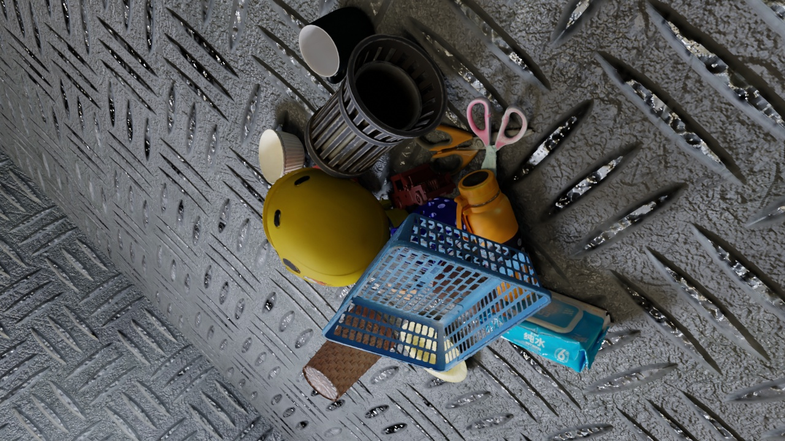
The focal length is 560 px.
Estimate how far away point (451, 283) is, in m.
0.892
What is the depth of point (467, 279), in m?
1.009
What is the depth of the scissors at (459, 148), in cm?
90.8
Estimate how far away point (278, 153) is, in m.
1.168
